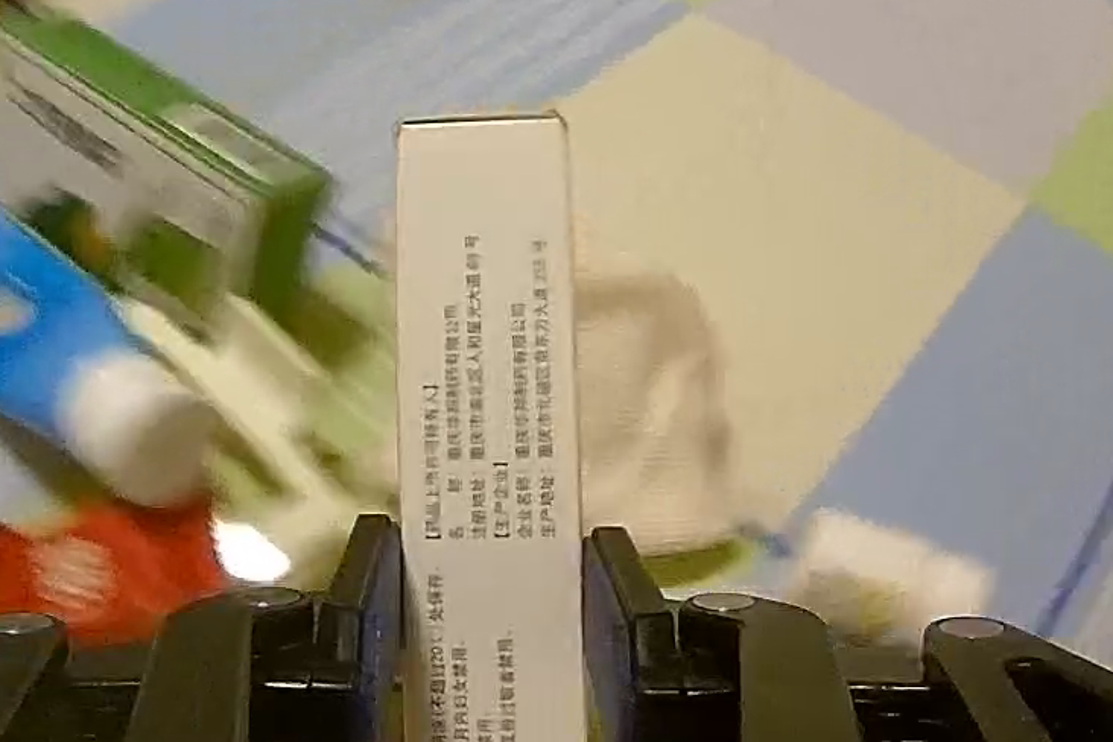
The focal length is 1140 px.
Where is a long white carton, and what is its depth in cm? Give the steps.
Position in the image: (487, 383)
Opposite edges: (398, 493), (579, 488)
Size in the image = sqrt((579 - 398)**2 + (493 - 488)**2) = 181 px
Actual size ~ 2.1 cm
Distance = focal length * actual size / size in the image = 1140 * 2.1 / 181 = 13.2 cm
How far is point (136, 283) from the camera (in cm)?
27.6
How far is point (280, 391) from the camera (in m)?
0.26
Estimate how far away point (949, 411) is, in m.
0.30
